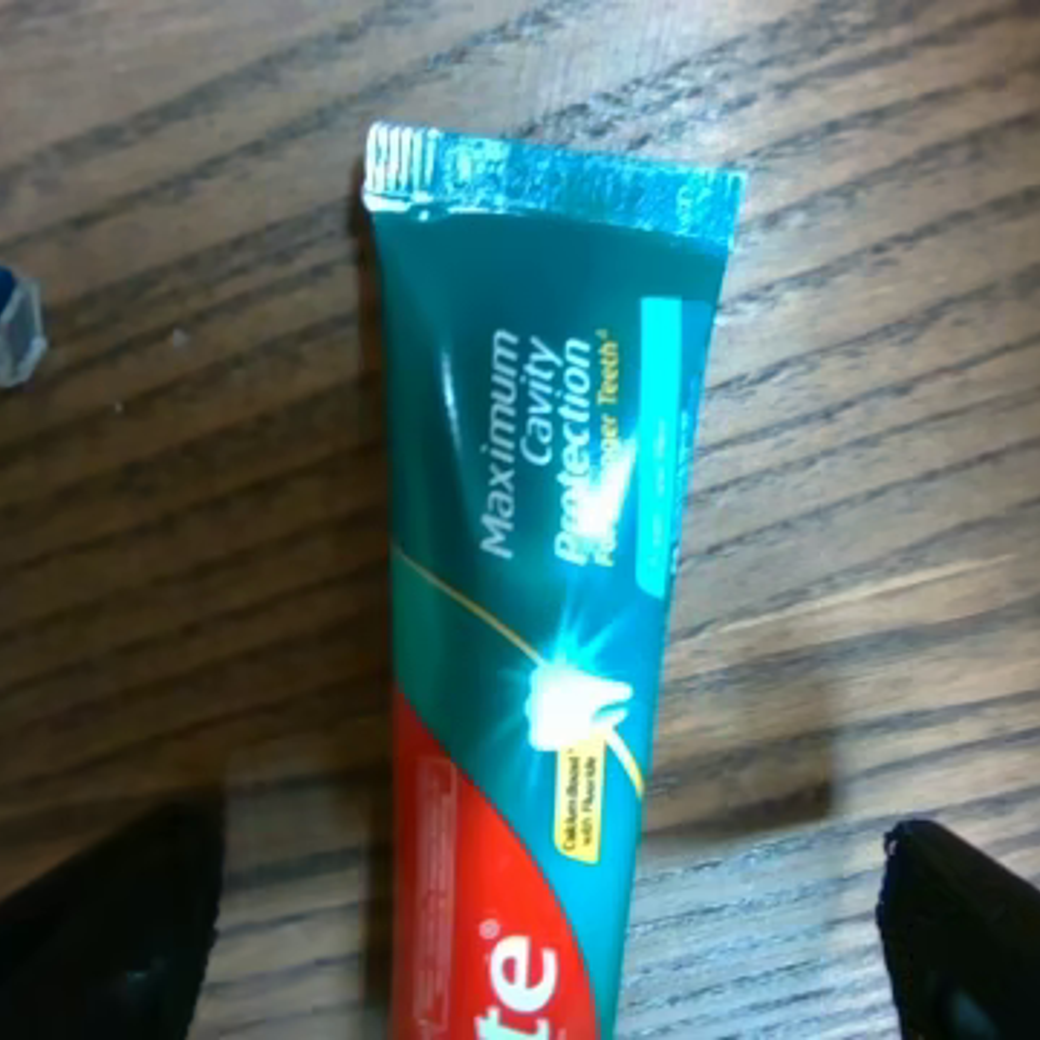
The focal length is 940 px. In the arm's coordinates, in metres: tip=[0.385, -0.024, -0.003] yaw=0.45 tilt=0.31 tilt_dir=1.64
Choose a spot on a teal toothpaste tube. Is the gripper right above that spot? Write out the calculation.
Teal toothpaste tube: at (553, 249)
Where the gripper would land: (538, 855)
Offset right in the picture ≈ 0.001 m
Offset up in the picture ≈ 0.059 m
Picture right, in the arm's axes = (cos(yaw), sin(yaw)) = (cos(0.45), sin(0.45)) = (0.900, 0.435)
Picture up, in the arm's axes = (-sin(yaw), cos(yaw)) = (-0.435, 0.900)
Move = offset right * picture right + offset up * picture up = 0.001 * (0.900, 0.435) + 0.059 * (-0.435, 0.900) = (-0.025, 0.054) m
Target = tip + move = (0.385, -0.024) + (-0.025, 0.054) = (0.360, 0.030) m
Distance to move = sqrt((-0.025)^2 + 0.054^2) = 0.060 m
Lined up (within 0.02 m)? 0.060 >= 0.02, so no
